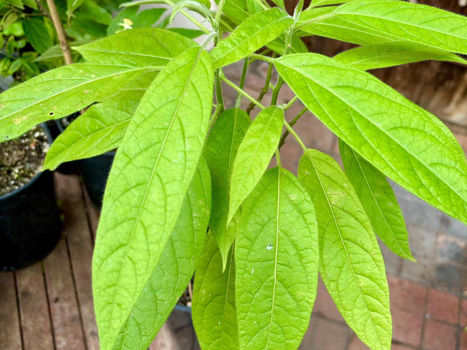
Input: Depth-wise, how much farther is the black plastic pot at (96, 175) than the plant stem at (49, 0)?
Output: 0.288m.
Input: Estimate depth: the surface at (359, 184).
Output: 0.819m.
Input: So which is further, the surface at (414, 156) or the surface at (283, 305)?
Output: The surface at (283, 305).
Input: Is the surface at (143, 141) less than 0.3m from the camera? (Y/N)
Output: N.
